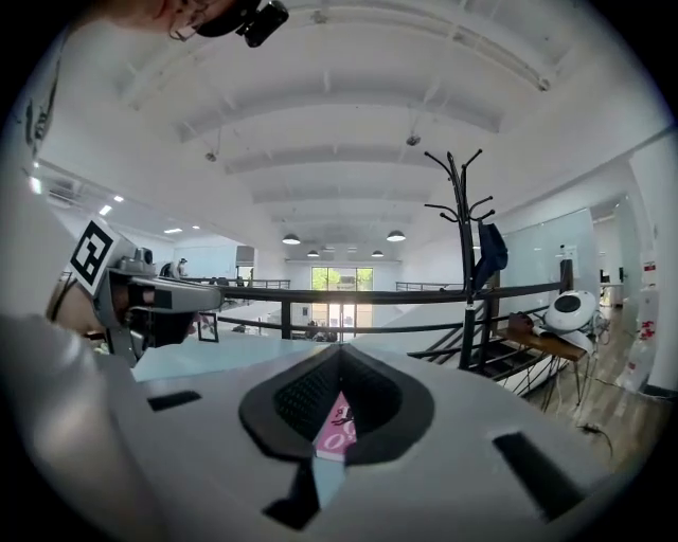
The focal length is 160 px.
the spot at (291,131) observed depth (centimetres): 239.5
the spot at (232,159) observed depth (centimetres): 289.2
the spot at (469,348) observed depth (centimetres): 53.1
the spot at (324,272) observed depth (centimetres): 764.3
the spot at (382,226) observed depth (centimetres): 609.7
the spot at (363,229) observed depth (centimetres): 649.4
